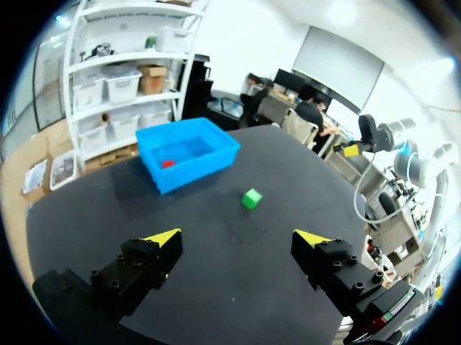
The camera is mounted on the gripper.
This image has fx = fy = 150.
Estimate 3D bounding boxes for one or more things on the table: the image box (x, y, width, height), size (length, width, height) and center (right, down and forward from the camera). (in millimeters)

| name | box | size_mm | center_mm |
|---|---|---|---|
| green cube | [242, 189, 20, 21] | [34, 29, 29] | [48, 64, 343] |

